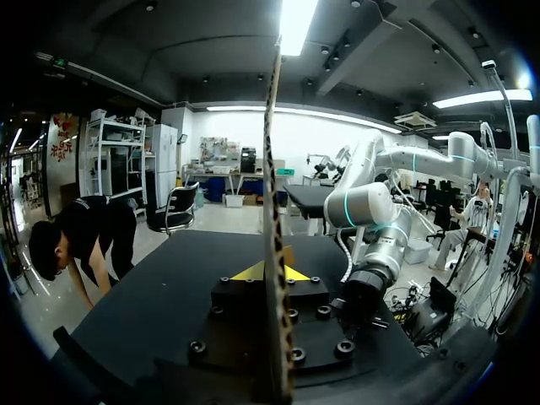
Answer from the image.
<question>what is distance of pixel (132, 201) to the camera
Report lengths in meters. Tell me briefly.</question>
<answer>From the viewpoint of this photo, pixel (132, 201) is 2.479 m away.</answer>
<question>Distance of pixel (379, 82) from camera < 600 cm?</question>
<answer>yes</answer>
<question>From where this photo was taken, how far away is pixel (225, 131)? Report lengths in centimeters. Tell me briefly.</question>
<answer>The distance from the camera to pixel (225, 131) is 463.1 cm.</answer>
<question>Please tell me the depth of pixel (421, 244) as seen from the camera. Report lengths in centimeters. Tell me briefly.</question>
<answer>Pixel (421, 244) has a depth from the camera of 169.3 cm.</answer>
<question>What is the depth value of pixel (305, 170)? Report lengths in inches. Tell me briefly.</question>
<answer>Pixel (305, 170) sits 183.2 in from the camera.</answer>
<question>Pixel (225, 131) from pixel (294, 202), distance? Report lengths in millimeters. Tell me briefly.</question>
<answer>Measured point to point, pixel (225, 131) and pixel (294, 202) are 3840 mm apart.</answer>
